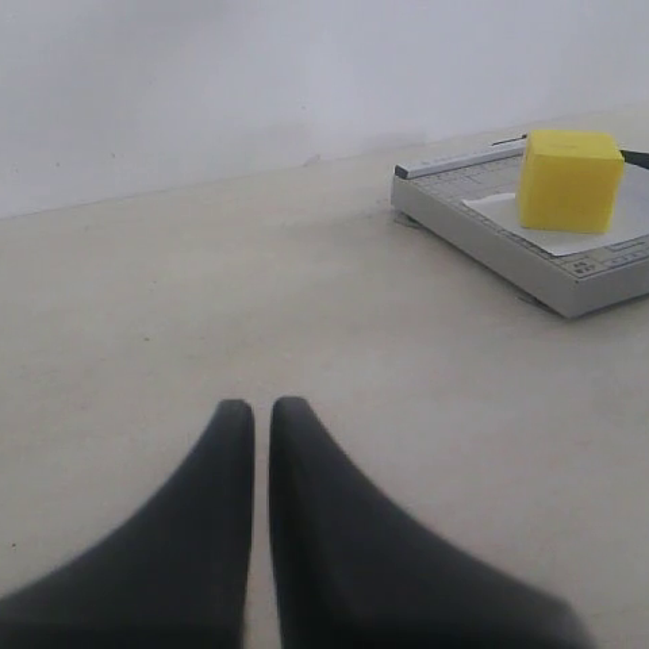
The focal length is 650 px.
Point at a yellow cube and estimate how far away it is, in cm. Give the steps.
Location: (571, 168)
Edge pixels: (566, 229), (574, 131)
Size in pixels = √((574 - 566)² + (229 - 131)²) = 98 px
True size ≈ 7.9 cm
Distance = focal length × true size / size in pixels = 650 × 7.9 / 98 = 52.4 cm
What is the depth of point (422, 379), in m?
0.418
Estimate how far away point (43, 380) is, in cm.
42.4
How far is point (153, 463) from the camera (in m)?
0.361
